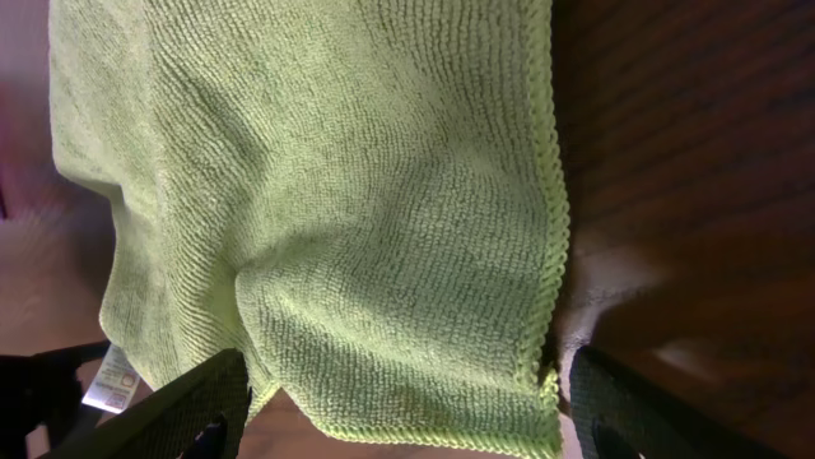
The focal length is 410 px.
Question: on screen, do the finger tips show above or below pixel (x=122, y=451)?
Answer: above

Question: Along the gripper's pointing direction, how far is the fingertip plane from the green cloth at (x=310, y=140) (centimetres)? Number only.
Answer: 6.2

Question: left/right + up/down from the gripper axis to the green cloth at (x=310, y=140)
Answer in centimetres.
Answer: left 3.1, up 4.1

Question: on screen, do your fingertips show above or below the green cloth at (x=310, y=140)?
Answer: below

